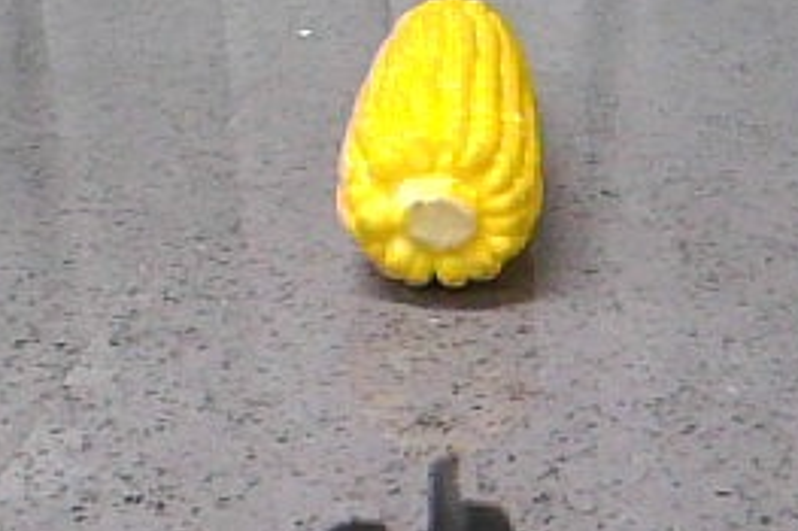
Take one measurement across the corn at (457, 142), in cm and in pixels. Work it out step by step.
Actual span ≈ 5.0 cm
Opposite edges: (341, 142), (541, 142)
Span in the image = 541 − 341 = 200 px
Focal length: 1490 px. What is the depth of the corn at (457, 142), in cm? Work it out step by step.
Depth = focal length × actual span / span in the image = 1490 × 5.0 / 200 = 37.2 cm
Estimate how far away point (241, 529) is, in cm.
28.6
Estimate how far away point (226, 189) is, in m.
0.445
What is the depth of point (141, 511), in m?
0.292
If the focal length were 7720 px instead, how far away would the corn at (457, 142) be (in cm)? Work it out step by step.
Depth = focal length × actual span / span in the image = 7720 × 5.0 / 200 = 193.0 cm
